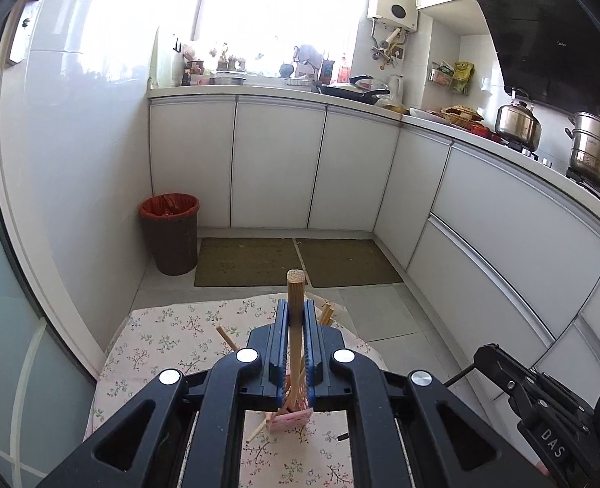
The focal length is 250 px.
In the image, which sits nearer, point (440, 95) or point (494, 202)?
point (494, 202)

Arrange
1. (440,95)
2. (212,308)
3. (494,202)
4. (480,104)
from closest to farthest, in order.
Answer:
(212,308)
(494,202)
(480,104)
(440,95)

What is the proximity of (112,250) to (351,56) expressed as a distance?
1.737m

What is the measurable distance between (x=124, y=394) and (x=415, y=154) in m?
1.316

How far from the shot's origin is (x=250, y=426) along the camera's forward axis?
34.1 cm

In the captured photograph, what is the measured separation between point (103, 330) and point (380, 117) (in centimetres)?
142.5

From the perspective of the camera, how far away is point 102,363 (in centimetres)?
37.2

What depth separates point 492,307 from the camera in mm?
611

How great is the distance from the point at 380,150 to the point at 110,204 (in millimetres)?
1201

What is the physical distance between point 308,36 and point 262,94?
0.888 metres

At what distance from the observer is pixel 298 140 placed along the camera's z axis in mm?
1057

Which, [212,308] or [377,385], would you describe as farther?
[212,308]

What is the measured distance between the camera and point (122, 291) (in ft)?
2.410

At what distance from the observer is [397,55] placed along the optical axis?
1293mm

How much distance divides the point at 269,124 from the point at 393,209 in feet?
2.417

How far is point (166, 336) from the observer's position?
0.464 meters

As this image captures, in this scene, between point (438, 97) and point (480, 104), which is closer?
point (480, 104)

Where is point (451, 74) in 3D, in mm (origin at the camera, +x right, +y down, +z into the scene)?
(935, -1045, 1053)

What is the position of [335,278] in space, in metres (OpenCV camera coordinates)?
(0.167, 0.163, 1.147)

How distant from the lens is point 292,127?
40.09 inches

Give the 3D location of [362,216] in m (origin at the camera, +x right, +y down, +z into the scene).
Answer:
(0.349, -0.155, 1.359)

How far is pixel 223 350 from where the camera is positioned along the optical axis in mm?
466

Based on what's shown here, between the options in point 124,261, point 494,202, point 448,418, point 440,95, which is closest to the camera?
point 448,418
